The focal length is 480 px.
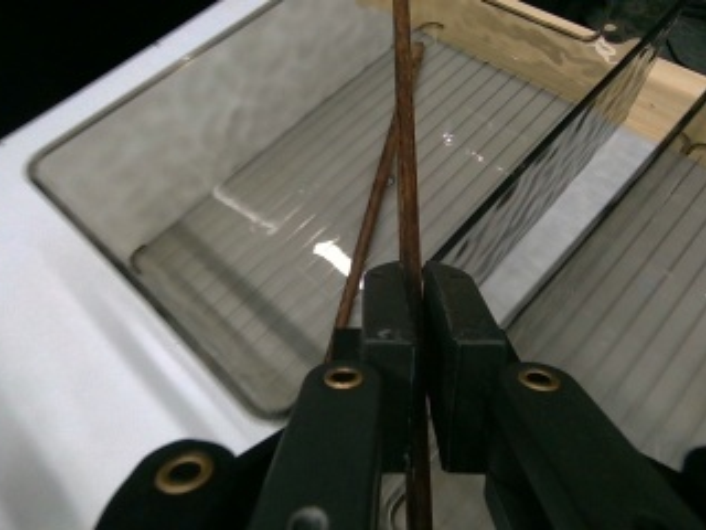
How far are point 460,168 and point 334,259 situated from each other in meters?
0.087

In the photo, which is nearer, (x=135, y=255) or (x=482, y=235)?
(x=482, y=235)

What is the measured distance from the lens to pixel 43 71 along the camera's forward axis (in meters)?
0.381

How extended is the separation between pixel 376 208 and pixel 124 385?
148 mm

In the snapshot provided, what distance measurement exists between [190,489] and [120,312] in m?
0.212

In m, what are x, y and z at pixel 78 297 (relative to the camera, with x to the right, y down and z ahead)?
(-0.142, 0.016, 0.250)

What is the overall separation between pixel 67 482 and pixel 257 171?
175mm

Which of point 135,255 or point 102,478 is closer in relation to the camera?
point 102,478

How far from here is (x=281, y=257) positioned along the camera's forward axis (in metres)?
0.246

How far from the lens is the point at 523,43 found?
28.7cm

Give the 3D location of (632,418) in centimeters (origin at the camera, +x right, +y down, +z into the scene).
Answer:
(11.2, 6.2, 18.9)

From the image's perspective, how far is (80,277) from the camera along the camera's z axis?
0.256 meters

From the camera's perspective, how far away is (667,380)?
195 millimetres

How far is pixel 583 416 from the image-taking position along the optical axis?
6.1 centimetres

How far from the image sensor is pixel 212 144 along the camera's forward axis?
257 millimetres

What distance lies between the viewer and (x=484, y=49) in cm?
30.3

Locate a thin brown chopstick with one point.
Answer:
(404, 133)

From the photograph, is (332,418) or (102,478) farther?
(102,478)
